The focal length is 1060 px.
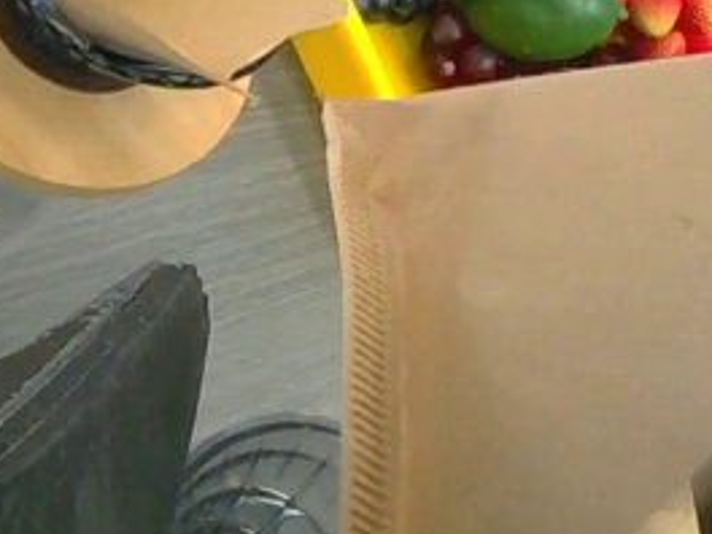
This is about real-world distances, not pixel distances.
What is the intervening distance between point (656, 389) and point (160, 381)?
0.188 ft

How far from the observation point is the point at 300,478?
1.076 feet

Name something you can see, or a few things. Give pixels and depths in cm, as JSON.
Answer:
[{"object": "brown paper coffee filter", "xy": [645, 324], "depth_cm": 11.9}]

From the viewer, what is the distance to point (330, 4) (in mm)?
279

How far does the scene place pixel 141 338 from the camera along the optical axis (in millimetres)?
121

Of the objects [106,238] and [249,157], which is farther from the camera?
[249,157]

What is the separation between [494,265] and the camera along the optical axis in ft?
0.431

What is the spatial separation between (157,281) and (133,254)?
345mm

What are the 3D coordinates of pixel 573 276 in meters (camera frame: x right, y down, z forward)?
(0.026, 0.001, 0.126)

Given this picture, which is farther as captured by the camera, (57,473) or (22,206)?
(22,206)

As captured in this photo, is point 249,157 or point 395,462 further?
point 249,157

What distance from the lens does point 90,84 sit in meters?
0.318

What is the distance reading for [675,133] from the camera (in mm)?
129

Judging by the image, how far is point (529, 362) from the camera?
12.3 cm

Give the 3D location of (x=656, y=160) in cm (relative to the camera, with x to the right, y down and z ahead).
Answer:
(3.7, -1.3, 12.8)

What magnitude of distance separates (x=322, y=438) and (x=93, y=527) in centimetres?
21.4

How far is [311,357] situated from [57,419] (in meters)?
0.424

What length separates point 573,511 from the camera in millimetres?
115
